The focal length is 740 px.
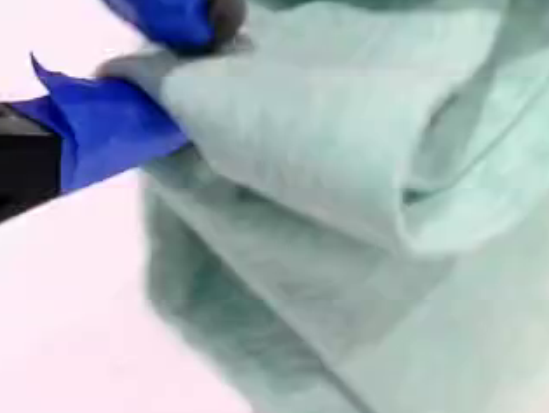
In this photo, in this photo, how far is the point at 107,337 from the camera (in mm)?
246

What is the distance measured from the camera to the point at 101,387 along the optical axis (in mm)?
238

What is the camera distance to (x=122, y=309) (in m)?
0.249

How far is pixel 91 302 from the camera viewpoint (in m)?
0.256

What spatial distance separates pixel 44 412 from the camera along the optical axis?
0.242m

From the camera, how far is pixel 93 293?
0.257 metres

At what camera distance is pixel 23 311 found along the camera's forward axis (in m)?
0.266

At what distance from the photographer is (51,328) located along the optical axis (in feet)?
0.845

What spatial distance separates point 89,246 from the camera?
10.57 inches
